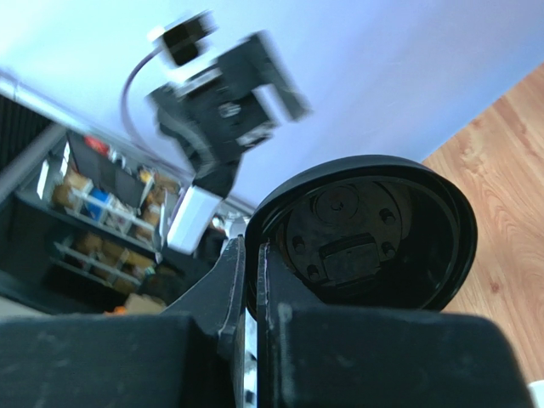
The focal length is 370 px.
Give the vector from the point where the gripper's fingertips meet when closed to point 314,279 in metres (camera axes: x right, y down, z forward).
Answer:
(0.028, 0.016, 0.012)

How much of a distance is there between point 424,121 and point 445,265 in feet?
2.366

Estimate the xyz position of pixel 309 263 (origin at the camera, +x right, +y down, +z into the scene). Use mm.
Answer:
(16, 25, 160)

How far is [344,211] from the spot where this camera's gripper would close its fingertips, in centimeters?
4.2

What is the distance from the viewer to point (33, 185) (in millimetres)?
3980

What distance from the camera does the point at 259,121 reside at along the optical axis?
0.393 m

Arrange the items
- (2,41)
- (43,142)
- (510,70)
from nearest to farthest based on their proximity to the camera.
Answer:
(510,70) < (2,41) < (43,142)

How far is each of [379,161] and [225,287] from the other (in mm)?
74

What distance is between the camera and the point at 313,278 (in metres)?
0.160

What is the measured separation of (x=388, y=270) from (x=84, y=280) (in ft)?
15.505

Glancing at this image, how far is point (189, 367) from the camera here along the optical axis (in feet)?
0.122

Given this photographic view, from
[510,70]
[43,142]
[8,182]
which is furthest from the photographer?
[43,142]

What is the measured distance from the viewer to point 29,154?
3905 mm

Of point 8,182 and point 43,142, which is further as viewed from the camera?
point 43,142

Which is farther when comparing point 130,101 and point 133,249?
point 133,249

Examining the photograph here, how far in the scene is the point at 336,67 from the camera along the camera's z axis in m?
0.747

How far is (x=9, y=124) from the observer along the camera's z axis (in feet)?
11.396

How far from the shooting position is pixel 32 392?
0.093 ft

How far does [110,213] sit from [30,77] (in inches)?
146.44

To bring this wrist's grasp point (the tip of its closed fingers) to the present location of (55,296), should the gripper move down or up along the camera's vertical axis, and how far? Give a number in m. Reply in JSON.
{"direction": "down", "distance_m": 0.992}

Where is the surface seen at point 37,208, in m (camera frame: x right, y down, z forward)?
(-2.691, 0.053, 4.038)

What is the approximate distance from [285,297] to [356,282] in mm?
88

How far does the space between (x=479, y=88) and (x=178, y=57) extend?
24.42 inches

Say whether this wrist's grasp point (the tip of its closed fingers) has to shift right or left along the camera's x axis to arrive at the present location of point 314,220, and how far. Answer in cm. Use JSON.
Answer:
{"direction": "right", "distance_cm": 2.7}

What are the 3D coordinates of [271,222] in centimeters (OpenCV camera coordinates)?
(0.0, 0.7, 13.4)

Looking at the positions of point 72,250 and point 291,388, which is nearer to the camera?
point 291,388

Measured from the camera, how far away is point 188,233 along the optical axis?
62.4cm
